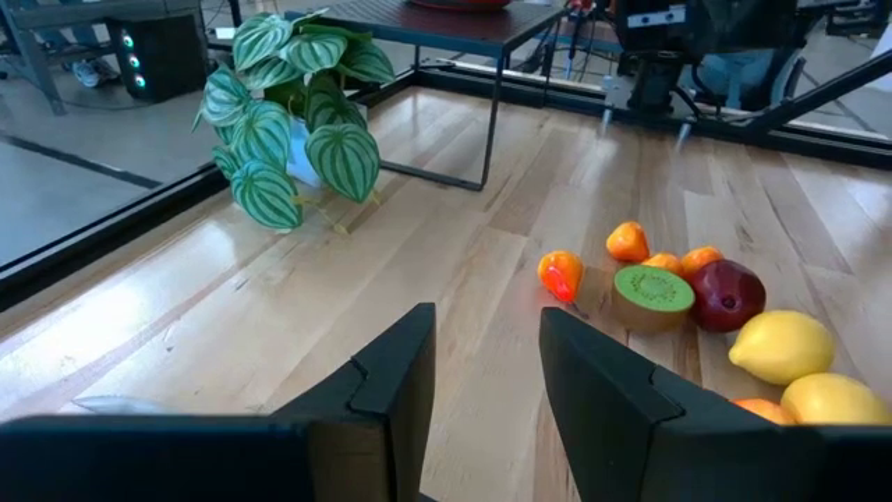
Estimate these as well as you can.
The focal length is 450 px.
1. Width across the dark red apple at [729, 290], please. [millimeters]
43 millimeters
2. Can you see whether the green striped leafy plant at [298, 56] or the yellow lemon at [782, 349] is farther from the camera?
the green striped leafy plant
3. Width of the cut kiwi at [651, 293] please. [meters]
0.049 meters
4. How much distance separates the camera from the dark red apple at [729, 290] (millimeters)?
285 millimeters
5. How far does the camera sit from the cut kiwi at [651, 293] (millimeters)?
287 millimeters
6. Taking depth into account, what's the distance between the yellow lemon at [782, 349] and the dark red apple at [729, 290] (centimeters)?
4.5 centimeters
